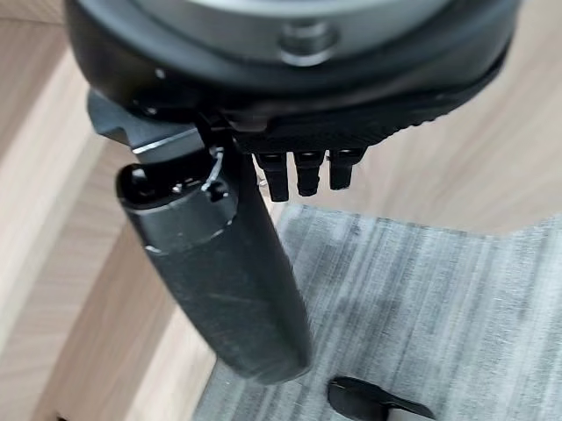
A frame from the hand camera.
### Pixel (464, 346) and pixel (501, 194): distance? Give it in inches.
Around 13.1 inches.

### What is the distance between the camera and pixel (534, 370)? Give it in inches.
Around 18.6 inches.

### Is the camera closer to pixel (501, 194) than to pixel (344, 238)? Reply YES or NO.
YES.

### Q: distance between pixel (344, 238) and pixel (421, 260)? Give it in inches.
Around 6.5 inches.

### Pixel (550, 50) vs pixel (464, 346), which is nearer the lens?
Pixel (550, 50).

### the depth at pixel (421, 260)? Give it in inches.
Around 22.1 inches.

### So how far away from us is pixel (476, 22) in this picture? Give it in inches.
Around 1.7 inches.

